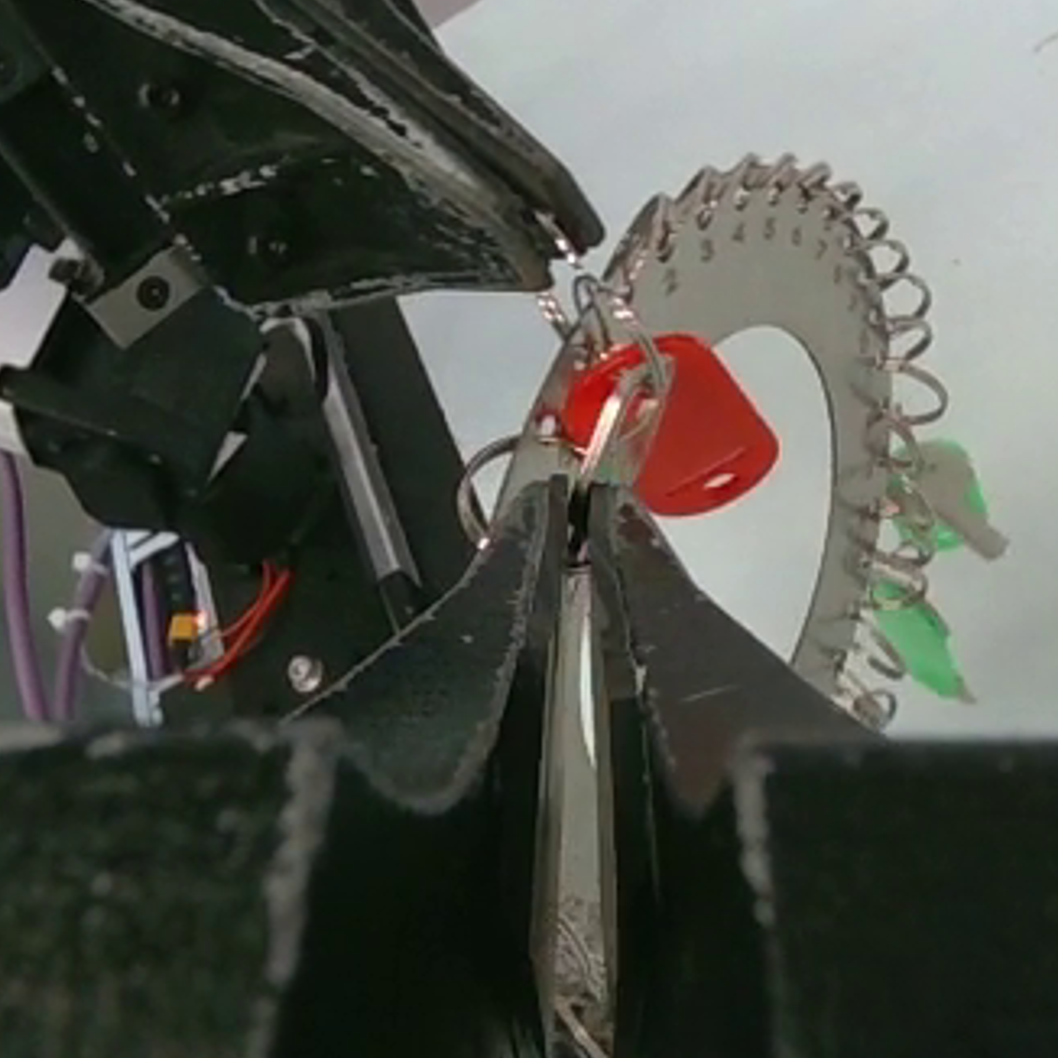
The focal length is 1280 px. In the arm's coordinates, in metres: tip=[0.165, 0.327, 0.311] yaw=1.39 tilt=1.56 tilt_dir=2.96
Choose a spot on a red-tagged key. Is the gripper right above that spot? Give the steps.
Red-tagged key: pixel (715, 446)
Going straight down, the gripper lands at: (588, 520)
Offset right in the picture ≈ 0.009 m
Offset up in the picture ≈ 0.026 m
Picture right, in the arm's axes = (cos(yaw), sin(yaw)) = (cos(1.39), sin(1.39)) = (0.180, 0.984)
Picture up, in the arm's axes = (-sin(yaw), cos(yaw)) = (-0.984, 0.180)
Move = offset right × picture right + offset up × picture up = 0.009 × (0.180, 0.984) + 0.026 × (-0.984, 0.180) = (-0.024, 0.014) m
Goal = tip + move = (0.165, 0.327) + (-0.024, 0.014) = (0.141, 0.341) m
Distance to move = √((-0.024)² + 0.014²) = 0.028 m
Lined up (within 0.02 m)? 0.028 ≥ 0.02, so no
